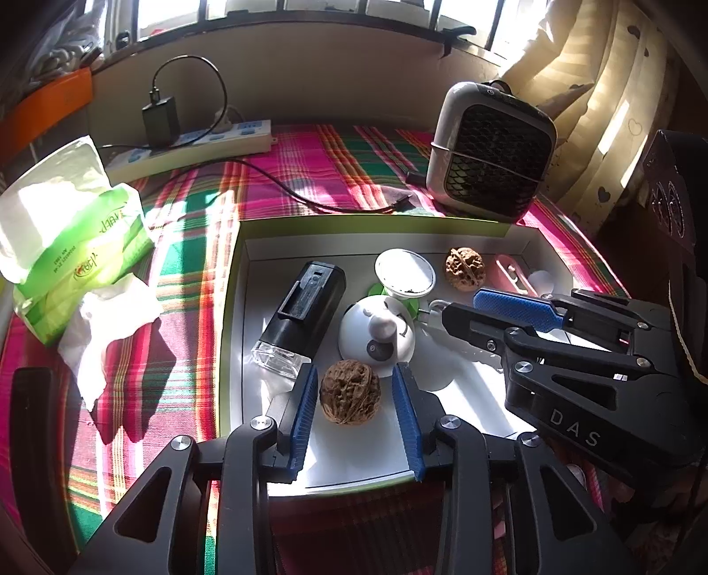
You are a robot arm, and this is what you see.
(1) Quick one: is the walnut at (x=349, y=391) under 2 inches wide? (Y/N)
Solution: Y.
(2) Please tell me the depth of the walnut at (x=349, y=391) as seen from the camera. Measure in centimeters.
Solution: 10.8
